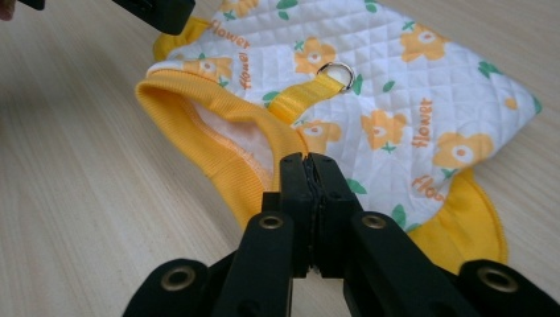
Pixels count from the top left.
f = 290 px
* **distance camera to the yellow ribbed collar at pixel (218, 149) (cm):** 16
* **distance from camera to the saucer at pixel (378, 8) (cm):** Not visible
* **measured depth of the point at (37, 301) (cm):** 16
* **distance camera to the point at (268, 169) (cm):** 15
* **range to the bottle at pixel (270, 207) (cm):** Not visible
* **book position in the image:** Not found
